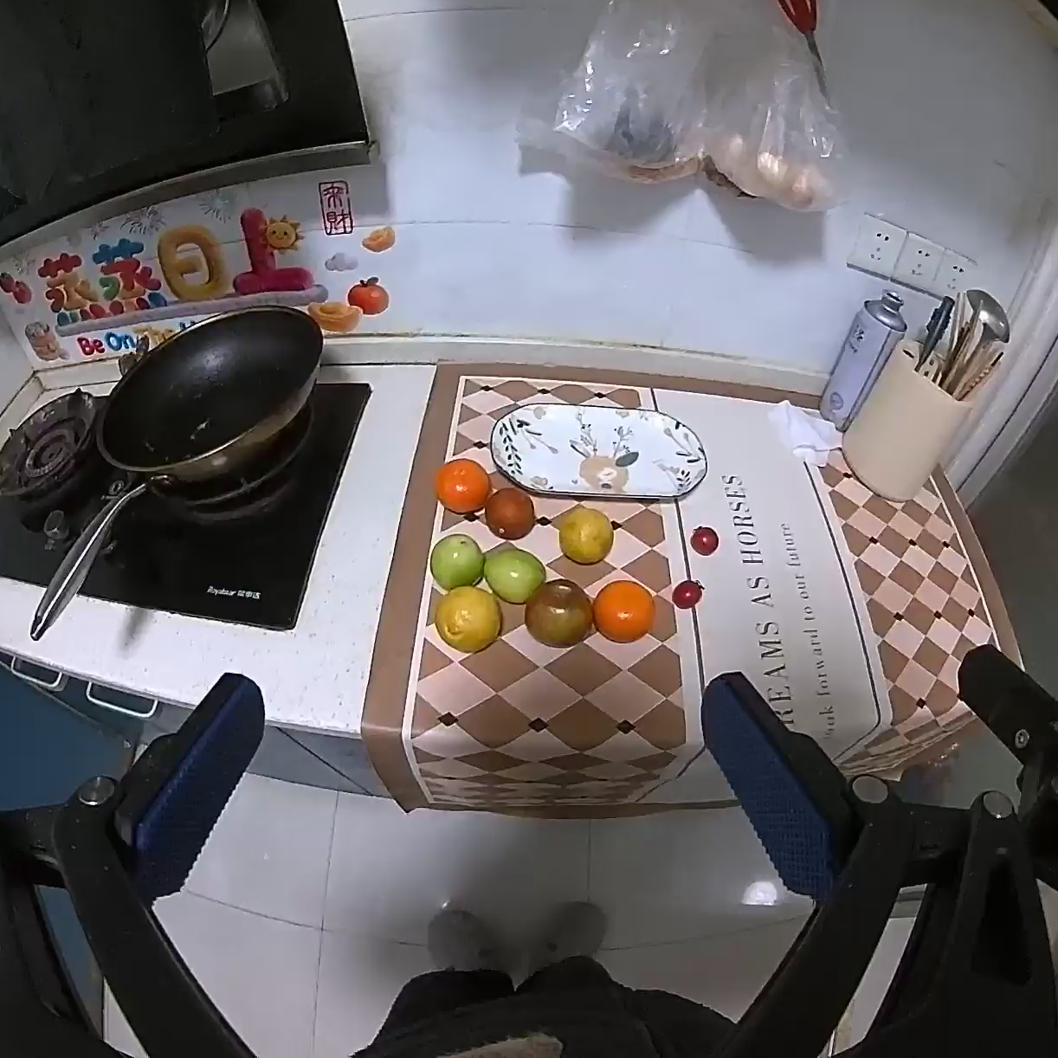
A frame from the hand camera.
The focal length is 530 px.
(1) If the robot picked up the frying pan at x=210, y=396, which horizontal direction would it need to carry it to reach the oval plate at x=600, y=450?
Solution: right
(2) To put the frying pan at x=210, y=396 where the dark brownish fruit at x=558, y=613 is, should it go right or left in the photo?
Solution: right
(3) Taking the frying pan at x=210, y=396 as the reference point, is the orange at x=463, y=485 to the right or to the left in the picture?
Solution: right
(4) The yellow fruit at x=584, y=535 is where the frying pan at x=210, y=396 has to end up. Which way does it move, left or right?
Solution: right
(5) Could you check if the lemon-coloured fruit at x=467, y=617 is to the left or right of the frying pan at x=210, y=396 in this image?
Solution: right
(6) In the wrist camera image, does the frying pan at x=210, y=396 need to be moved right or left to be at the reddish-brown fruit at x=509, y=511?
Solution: right
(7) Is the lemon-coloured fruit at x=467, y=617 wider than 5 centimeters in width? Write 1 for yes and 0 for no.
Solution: 1
